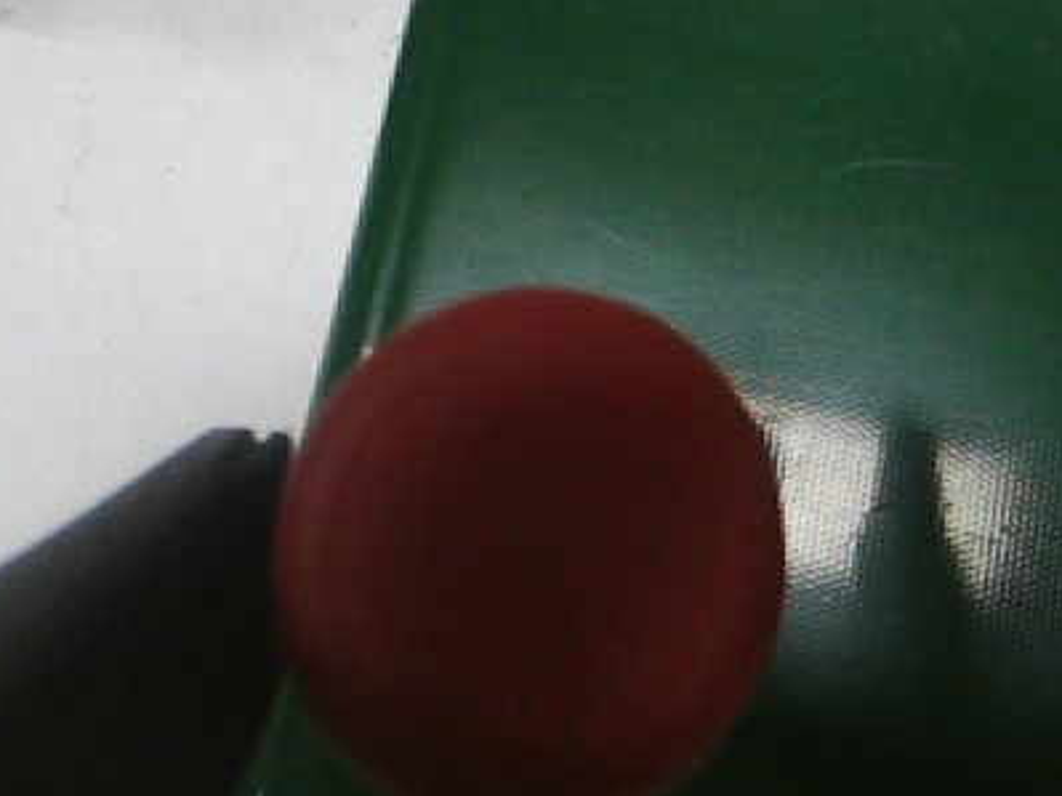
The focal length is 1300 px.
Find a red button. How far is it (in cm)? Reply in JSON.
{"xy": [536, 563], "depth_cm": 9.3}
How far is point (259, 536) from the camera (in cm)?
10.3
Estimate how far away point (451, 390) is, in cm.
9.6
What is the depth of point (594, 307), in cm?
10.0
